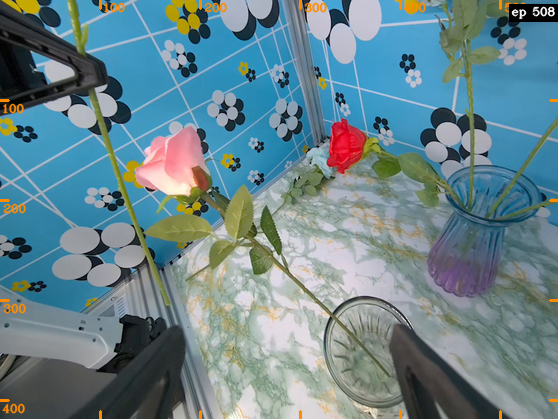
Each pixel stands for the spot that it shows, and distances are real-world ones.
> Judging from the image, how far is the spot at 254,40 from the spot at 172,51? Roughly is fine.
distance from the spot at 254,40 to the spot at 172,51 is roughly 22 centimeters
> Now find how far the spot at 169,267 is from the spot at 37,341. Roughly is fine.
Straight-line distance, the spot at 37,341 to the spot at 169,267: 34 centimeters.
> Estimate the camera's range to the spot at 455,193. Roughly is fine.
Along the camera's viewing axis, the spot at 455,193 is 33 centimeters out.
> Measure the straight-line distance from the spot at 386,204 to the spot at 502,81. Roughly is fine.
The Euclidean distance from the spot at 386,204 to the spot at 502,81 measures 31 centimeters.
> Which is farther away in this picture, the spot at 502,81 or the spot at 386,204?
Comparing the spot at 386,204 and the spot at 502,81, the more distant object is the spot at 386,204.
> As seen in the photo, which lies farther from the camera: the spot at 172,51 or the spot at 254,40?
Of the spot at 172,51 and the spot at 254,40, the more distant from the viewpoint is the spot at 254,40.
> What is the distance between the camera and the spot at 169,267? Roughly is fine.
Relative to the camera, the spot at 169,267 sits at a depth of 70 centimeters.
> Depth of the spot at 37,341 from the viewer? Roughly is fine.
The estimated depth of the spot at 37,341 from the camera is 36 centimeters.
